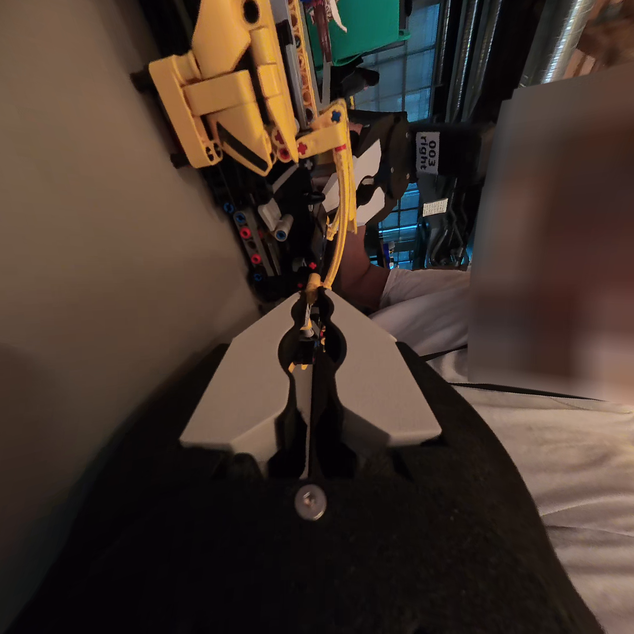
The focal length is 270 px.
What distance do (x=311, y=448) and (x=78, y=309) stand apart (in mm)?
229

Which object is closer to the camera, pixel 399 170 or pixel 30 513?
pixel 30 513

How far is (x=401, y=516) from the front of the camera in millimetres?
48

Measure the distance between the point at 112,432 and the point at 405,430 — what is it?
0.254ft

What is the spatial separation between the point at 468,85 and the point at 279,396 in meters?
6.174

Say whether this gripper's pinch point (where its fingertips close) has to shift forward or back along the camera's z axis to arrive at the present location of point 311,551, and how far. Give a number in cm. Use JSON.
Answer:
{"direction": "back", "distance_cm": 10.9}

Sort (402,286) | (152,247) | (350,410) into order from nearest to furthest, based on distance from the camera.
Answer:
(350,410), (152,247), (402,286)

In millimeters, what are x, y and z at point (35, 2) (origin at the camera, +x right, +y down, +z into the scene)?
(-67, -75, 63)

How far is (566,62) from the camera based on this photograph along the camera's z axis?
2566 mm

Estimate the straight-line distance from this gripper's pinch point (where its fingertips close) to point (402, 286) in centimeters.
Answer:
41.0

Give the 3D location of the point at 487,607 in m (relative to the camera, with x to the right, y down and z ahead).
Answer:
(0.025, 0.042, 0.039)

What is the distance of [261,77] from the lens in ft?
0.280

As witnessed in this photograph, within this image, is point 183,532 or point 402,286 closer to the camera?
point 183,532

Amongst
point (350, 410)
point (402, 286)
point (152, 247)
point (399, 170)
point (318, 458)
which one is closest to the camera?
point (350, 410)

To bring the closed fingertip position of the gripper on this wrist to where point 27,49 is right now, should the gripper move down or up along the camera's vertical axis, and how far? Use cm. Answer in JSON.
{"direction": "up", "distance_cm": 4.7}

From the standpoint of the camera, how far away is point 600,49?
2.504m

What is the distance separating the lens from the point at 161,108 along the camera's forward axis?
0.334 feet

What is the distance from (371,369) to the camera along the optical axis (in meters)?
0.084

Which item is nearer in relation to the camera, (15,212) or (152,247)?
(15,212)

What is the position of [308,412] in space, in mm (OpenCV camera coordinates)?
(-8, 93, 260)

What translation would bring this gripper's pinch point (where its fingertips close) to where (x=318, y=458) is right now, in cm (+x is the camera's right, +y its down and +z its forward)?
(0.1, 14.5, 9.2)

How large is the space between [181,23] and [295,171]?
0.067 metres

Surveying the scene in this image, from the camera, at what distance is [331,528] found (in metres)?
0.046

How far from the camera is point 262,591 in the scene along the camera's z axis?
0.040m

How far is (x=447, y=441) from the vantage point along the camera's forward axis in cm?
6.4

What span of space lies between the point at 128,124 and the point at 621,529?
0.488 meters
